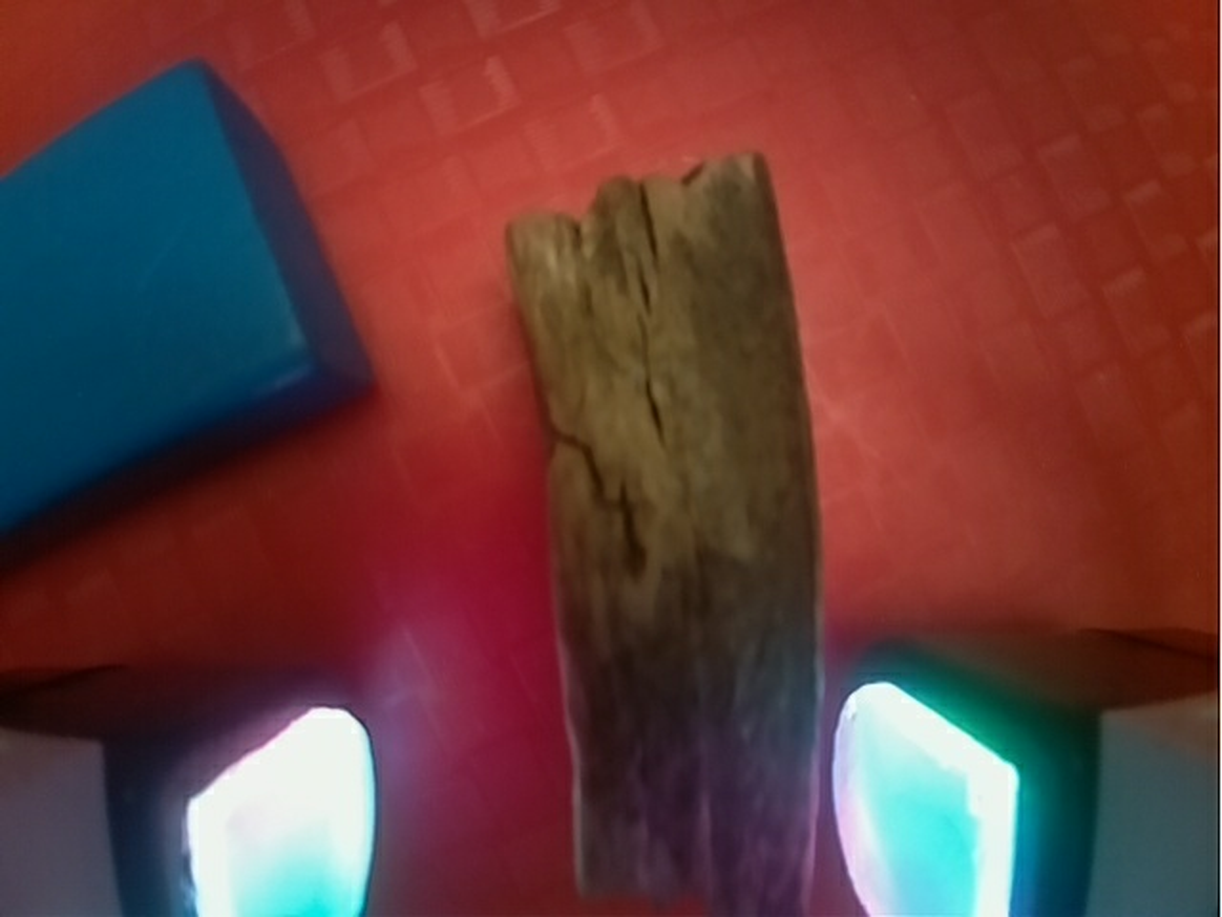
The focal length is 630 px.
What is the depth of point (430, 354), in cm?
6.3
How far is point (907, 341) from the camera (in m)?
0.064
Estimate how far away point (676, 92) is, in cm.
6.4
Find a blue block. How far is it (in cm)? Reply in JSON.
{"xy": [176, 329], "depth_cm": 4.9}
